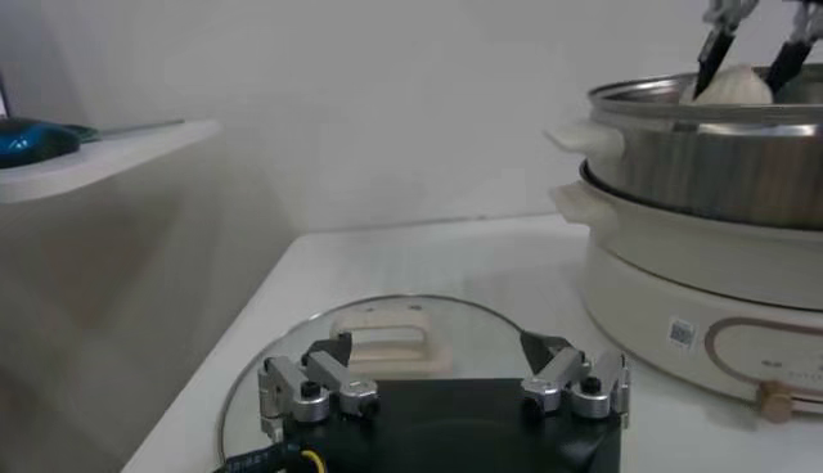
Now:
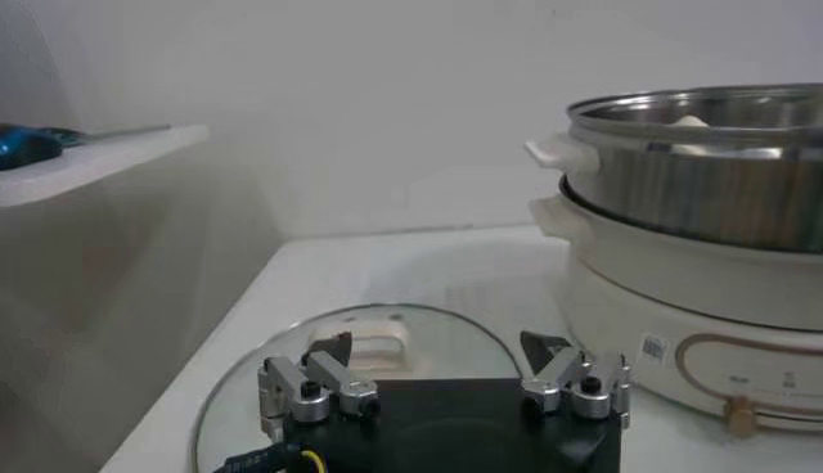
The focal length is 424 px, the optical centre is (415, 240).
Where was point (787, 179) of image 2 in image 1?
[820, 156]
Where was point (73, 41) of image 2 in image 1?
[87, 39]
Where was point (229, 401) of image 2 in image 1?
[251, 392]
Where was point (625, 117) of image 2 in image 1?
[649, 100]
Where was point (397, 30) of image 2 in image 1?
[409, 19]
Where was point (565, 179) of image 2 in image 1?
[585, 164]
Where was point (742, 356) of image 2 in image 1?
[775, 340]
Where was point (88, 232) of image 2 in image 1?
[104, 228]
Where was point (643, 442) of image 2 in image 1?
[672, 429]
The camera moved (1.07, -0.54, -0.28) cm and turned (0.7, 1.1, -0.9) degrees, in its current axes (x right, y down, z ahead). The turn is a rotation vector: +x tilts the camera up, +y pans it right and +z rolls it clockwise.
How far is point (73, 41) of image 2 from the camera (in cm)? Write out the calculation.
In image 1: (87, 39)
Lens distortion: small
Corrected for the turn = (87, 39) rotated by (-0.7, -1.1, 0.9) degrees = (79, 37)
Shift in x = 79 − 73 = 6 px, too small to triangulate
Depth by eye ≈ 63.0 cm
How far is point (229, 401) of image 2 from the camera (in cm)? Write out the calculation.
In image 1: (251, 392)
Lens distortion: small
Corrected for the turn = (251, 392) rotated by (-0.7, -1.1, 0.9) degrees = (238, 396)
Shift in x = 238 − 229 = 9 px, too small to triangulate
Depth by eye ≈ 38.1 cm
